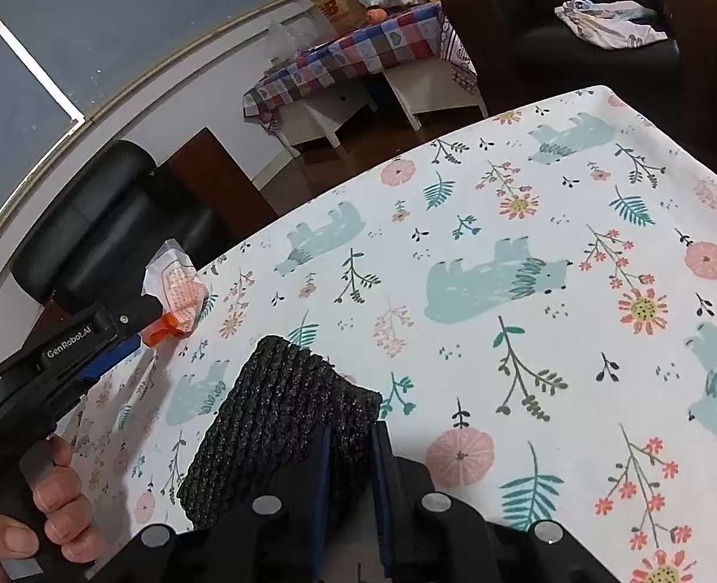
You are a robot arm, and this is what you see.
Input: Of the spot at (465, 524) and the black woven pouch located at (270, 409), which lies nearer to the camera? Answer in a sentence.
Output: For the spot at (465, 524) versus the black woven pouch located at (270, 409), closer to the camera is the spot at (465, 524).
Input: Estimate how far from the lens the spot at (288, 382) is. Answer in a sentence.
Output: The depth at the spot at (288, 382) is 5.6in.
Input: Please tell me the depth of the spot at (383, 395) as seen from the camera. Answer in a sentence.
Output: The spot at (383, 395) sits 5.4in from the camera.
